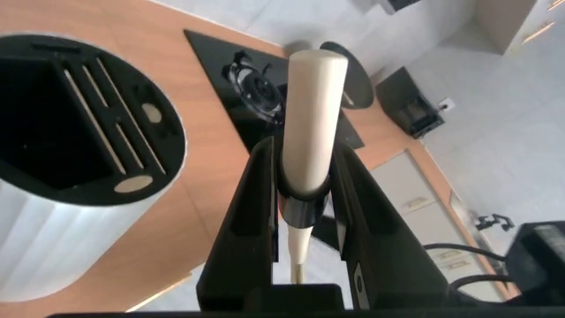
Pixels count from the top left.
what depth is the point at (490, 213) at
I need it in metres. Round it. about 1.71 m
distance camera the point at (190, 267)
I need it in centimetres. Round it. about 41 cm
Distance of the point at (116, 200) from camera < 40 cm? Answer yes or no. yes
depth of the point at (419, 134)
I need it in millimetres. about 1739 mm
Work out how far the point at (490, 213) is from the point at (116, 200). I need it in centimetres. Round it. about 208 cm
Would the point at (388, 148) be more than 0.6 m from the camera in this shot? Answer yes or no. yes
